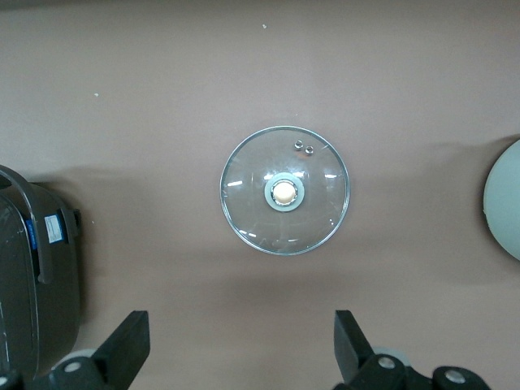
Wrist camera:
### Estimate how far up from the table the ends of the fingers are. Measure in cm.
The drop is 42.9 cm.

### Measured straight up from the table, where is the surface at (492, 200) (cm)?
Its height is 3.5 cm.

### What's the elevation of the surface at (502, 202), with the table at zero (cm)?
It's 5.8 cm up.

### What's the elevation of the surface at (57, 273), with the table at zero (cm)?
It's 10.0 cm up.

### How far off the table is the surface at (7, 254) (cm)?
It's 15.7 cm up.

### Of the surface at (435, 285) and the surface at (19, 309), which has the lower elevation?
It's the surface at (435, 285).

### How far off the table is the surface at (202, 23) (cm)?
Its height is 0.0 cm.

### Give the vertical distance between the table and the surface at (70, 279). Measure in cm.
Its height is 6.7 cm.

